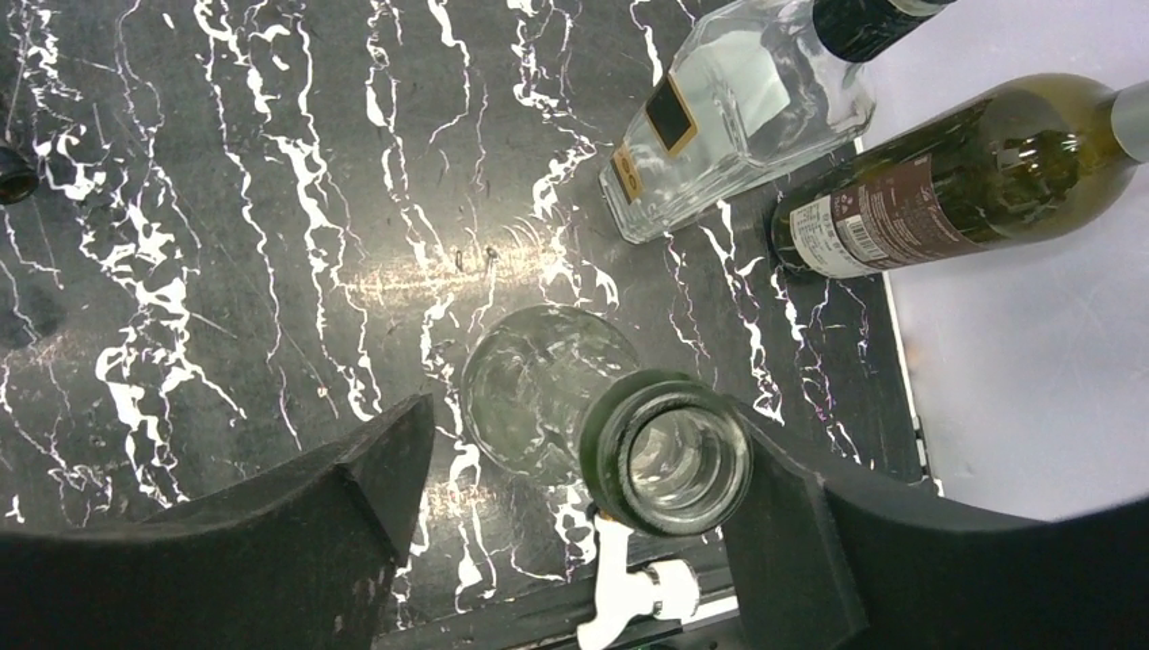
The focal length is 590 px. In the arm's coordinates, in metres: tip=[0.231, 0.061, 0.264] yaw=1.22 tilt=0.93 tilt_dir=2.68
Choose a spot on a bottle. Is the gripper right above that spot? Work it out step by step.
Bottle: at (1007, 172)
Going straight down, the gripper lands at: (568, 406)
Gap right in the picture ~ 0.201 m
Gap up in the picture ~ 0.090 m
Picture right, in the arm's axes = (cos(yaw), sin(yaw)) = (cos(1.22), sin(1.22)) = (0.344, 0.939)
Picture up, in the arm's axes = (-sin(yaw), cos(yaw)) = (-0.939, 0.344)
Move = gap right * picture right + gap up * picture up = 0.201 * (0.344, 0.939) + 0.090 * (-0.939, 0.344) = (-0.015, 0.220) m
New position = tip + move = (0.231, 0.061) + (-0.015, 0.220) = (0.216, 0.281) m
Length of the move = sqrt((-0.015)**2 + 0.220**2) = 0.221 m
Lined up (within 0.02 m)? 0.221 >= 0.02, so no
